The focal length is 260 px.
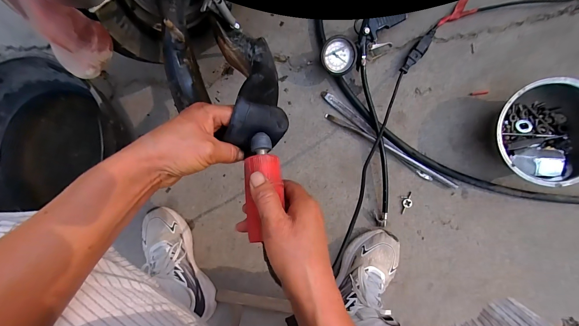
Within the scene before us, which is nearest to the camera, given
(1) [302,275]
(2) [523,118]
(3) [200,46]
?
(1) [302,275]

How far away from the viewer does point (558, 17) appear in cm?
51.3

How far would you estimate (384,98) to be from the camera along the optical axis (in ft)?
1.86

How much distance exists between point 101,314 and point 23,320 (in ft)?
0.30

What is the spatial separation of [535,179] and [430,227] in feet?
0.64

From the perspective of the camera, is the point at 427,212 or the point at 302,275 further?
the point at 427,212

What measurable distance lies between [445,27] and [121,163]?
62.1 centimetres

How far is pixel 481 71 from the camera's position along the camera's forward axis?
54.0 centimetres

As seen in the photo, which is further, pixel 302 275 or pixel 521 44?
pixel 521 44

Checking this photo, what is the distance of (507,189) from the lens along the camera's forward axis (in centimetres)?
52.2

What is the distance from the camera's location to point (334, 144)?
22.82 inches

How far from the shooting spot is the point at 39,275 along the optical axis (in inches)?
7.99

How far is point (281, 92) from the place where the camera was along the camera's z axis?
590mm

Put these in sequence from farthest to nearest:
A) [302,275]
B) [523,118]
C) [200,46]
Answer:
[200,46] → [523,118] → [302,275]

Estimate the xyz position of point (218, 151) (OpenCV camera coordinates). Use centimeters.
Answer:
(-7.2, -1.2, 27.1)

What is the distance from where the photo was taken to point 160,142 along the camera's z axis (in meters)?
0.24

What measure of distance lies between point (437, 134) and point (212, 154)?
486 mm

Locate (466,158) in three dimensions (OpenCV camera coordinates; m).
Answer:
(0.364, -0.008, 0.543)

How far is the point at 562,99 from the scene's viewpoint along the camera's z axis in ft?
1.58

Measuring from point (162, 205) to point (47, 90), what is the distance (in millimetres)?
351

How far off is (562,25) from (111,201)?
2.626ft

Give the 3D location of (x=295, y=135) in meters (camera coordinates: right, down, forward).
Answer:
(0.013, -0.060, 0.590)
